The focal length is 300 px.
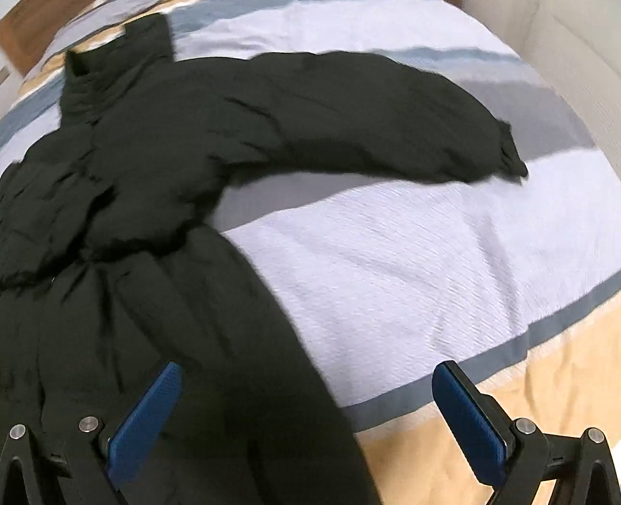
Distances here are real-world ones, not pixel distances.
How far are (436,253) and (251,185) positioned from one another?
0.189 meters

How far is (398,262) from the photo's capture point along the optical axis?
246 millimetres

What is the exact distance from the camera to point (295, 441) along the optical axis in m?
0.165

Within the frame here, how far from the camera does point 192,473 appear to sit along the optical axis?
0.157 m

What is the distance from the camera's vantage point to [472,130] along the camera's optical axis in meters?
0.255

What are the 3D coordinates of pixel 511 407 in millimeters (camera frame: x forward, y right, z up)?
(189, 180, -132)

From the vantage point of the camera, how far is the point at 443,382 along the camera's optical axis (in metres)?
0.096

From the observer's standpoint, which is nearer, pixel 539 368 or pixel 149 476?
pixel 149 476

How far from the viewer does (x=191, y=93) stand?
317 millimetres

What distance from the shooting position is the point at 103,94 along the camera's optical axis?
0.375 m

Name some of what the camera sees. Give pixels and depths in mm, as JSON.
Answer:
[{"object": "jacket", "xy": [147, 216], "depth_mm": 218}]

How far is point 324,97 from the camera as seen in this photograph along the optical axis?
27.2 centimetres

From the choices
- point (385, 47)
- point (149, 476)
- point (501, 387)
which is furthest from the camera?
point (385, 47)

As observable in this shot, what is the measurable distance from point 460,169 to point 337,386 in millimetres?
233

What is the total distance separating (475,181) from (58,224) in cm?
44.2

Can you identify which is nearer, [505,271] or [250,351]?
[250,351]

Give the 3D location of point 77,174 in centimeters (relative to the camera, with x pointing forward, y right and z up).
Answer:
(25.9, -27.3, 9.8)

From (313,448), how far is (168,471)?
0.371 ft
